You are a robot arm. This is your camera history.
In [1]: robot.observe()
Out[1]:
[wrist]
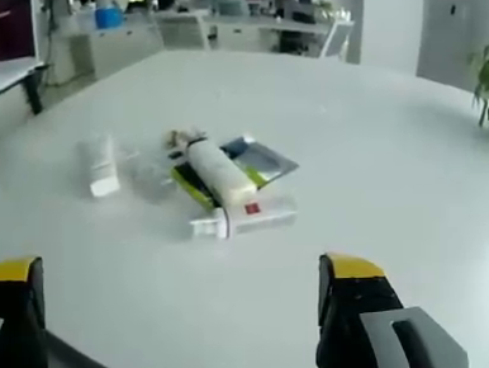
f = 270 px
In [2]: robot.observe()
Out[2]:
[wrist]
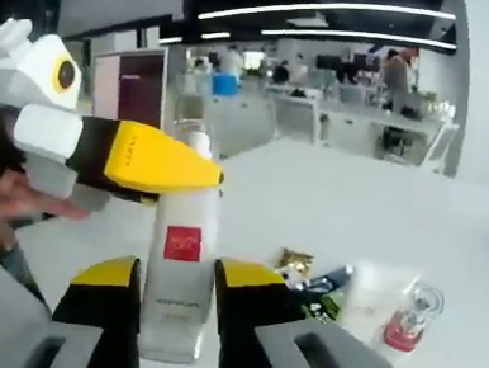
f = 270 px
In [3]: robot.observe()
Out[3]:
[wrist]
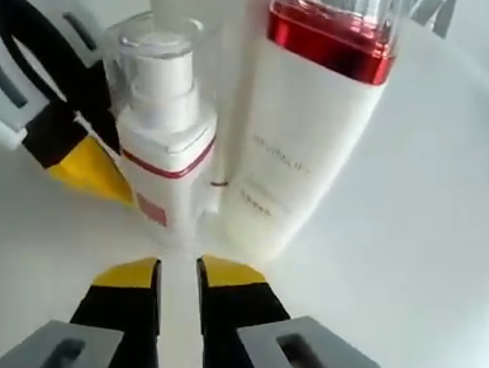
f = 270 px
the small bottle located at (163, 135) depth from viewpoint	77 millimetres.
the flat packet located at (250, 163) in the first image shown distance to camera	412 millimetres.
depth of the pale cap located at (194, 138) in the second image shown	137 millimetres.
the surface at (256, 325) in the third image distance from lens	74 millimetres.
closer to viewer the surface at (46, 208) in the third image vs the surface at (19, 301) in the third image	The surface at (19, 301) in the third image.
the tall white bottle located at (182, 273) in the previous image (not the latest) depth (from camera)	108 millimetres.
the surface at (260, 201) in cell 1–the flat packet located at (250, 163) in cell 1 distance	119 millimetres.
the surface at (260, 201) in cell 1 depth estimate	305 millimetres.
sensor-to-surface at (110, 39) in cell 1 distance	2348 millimetres.
